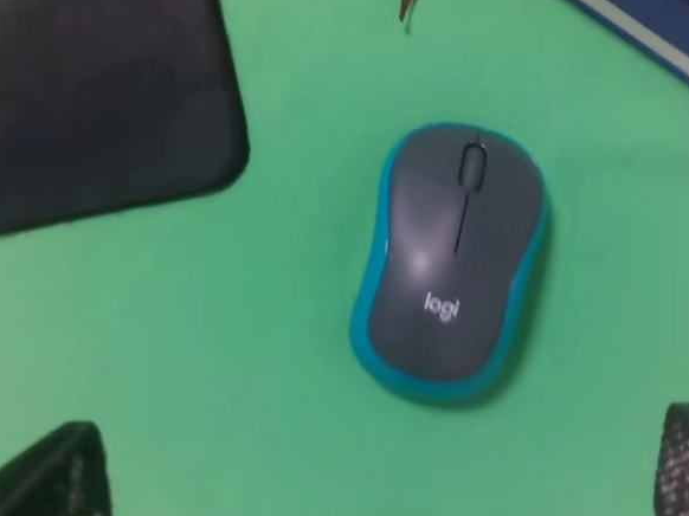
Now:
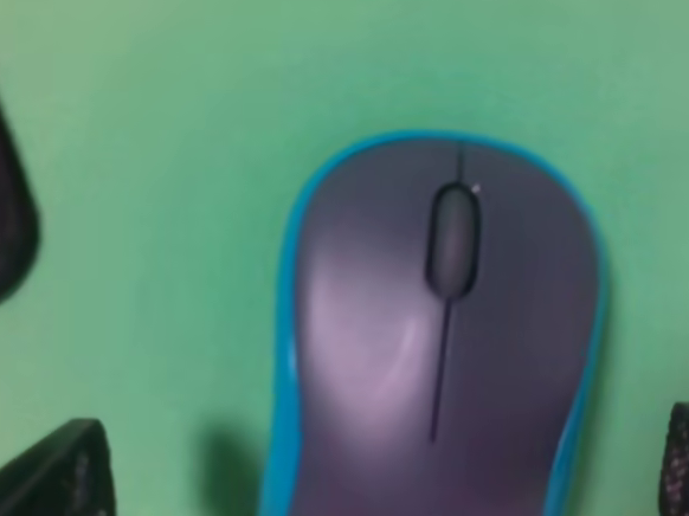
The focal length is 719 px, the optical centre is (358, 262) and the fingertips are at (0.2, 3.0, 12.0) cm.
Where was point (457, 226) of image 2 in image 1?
[475, 160]
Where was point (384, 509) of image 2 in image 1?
[426, 287]
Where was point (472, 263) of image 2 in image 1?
[481, 176]
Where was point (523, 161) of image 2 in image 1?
[508, 140]
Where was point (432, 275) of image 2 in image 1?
[461, 180]
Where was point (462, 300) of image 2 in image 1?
[475, 193]
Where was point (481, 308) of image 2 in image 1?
[484, 200]
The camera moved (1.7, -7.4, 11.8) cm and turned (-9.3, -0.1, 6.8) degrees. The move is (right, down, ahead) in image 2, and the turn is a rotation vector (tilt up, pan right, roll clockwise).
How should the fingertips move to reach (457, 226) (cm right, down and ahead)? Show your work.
In image 1: (475, 160)
Lens distortion: small
With the camera's turn undone = (475, 160) rotated by (9.3, 0.1, -6.8) degrees = (460, 23)
Disparity in y = 23 - 226 = -203 px
Pixels from centre = 23 - 262 = -239 px
Depth = (focal length × move down - pixels from centre × move ahead) / disparity = (719 × (-7.4) - (-239) × 11.8) / (-203) = (-5320.6 - (-2820.2)) / (-203) = -2500.4 / (-203) = 12.3 cm
Right of the camera = (x - centre x) × depth / focal length = (457 - 358) × 12.3 / 719 = 1.7 cm
Down from the camera = (y - centre y) × depth / focal length = (226 - 262) × 12.3 / 719 = -0.6 cm
Offset = (right, down, depth) - fingertips = (1.7, -0.6, 12.3) - (0.2, 3.0, 12.0) = (1.5, -3.6, 0.3) cm
If I closed now, would that point be between the fingertips? no
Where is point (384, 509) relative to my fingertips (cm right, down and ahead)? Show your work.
In image 1: (426, 287)
Lens distortion: small
With the camera's turn undone = (426, 287) rotated by (9.3, 0.1, -6.8) degrees = (423, 162)
Disparity in y = 162 - 509 = -347 px
Pixels from centre = 162 - 262 = -100 px
Depth = (focal length × move down - pixels from centre × move ahead) / disparity = (719 × (-7.4) - (-100) × 11.8) / (-347) = (-5320.6 - (-1180)) / (-347) = -4140.6 / (-347) = 11.9 cm
Right of the camera = (x - centre x) × depth / focal length = (384 - 358) × 11.9 / 719 = 0.4 cm
Down from the camera = (y - centre y) × depth / focal length = (509 - 262) × 11.9 / 719 = 4.1 cm
Offset = (right, down, depth) - fingertips = (0.4, 4.1, 11.9) - (0.2, 3.0, 12.0) = (0.2, 1.1, -0.1) cm
If I closed now, would that point be between the fingertips? yes
